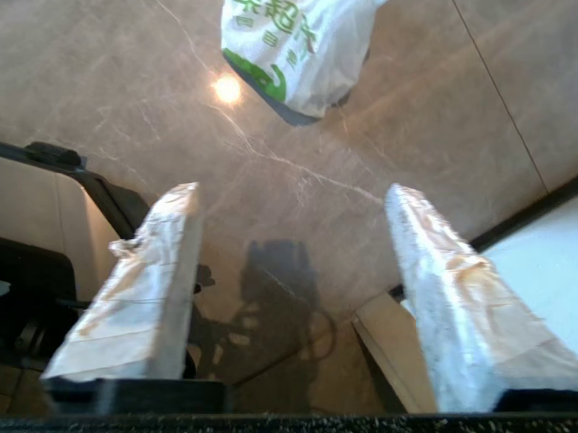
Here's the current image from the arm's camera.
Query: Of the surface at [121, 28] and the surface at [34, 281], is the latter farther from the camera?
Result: No
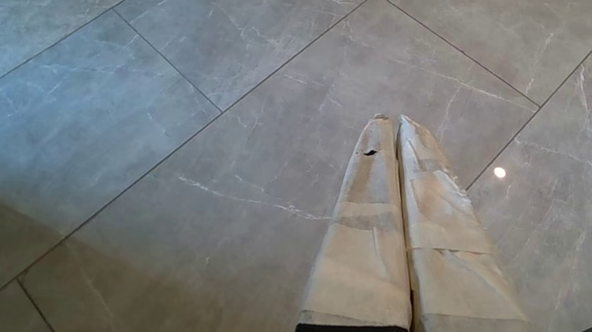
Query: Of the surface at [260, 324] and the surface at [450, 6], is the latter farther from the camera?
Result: Yes
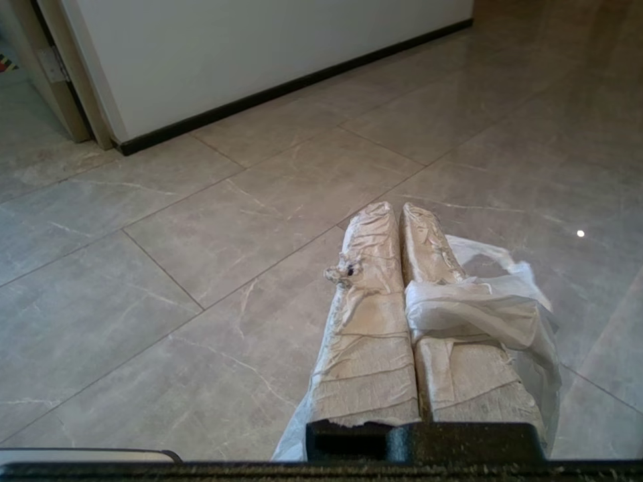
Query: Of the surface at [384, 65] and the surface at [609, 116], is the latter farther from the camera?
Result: No
